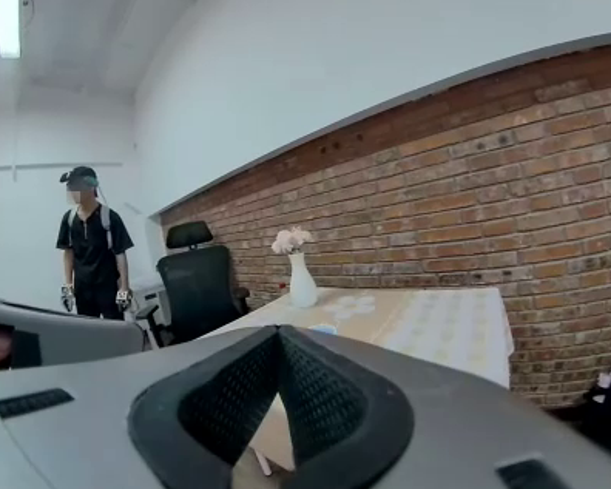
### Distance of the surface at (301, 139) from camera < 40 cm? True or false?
false

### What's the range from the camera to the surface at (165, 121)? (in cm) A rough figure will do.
175 cm

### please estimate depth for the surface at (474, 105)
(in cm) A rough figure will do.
67 cm

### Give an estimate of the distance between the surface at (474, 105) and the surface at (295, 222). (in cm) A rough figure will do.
98 cm

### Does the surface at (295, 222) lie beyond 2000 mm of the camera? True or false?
false

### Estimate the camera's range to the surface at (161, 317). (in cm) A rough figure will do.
183 cm

